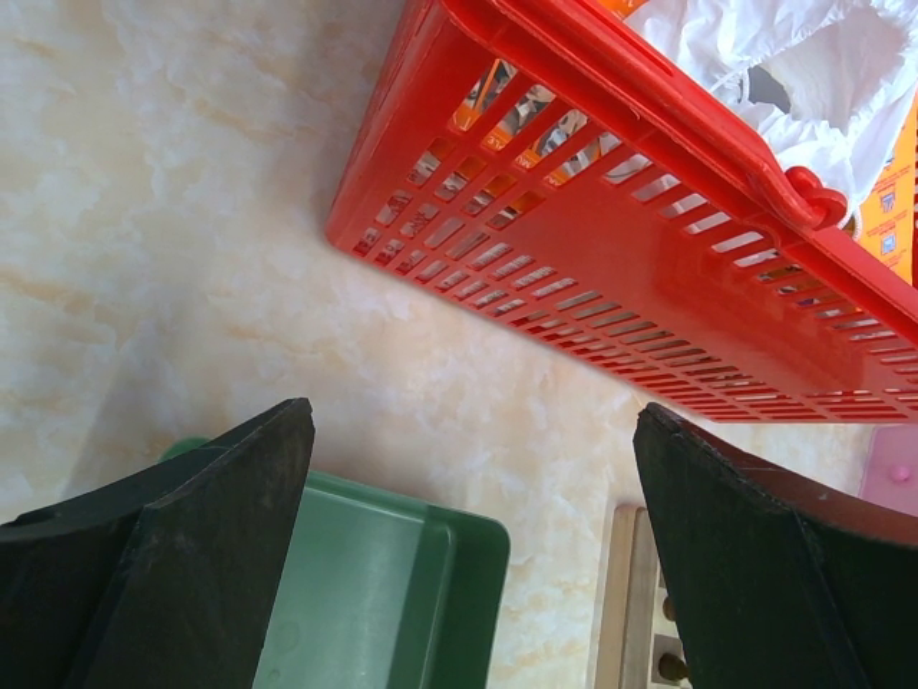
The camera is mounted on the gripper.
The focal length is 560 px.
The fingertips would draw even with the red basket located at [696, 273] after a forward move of 11.9 cm.
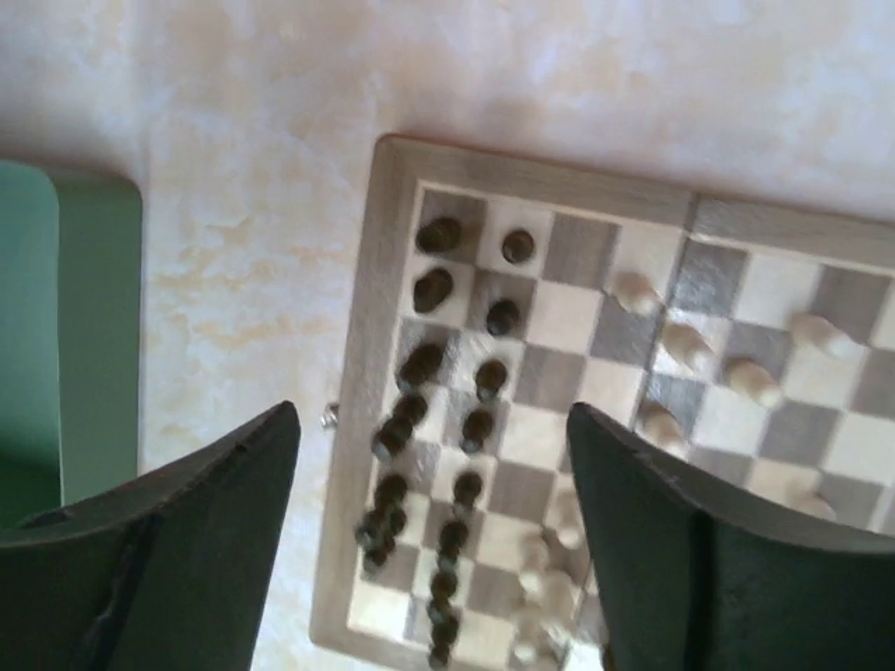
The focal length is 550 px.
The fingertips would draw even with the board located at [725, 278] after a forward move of 9.3 cm.
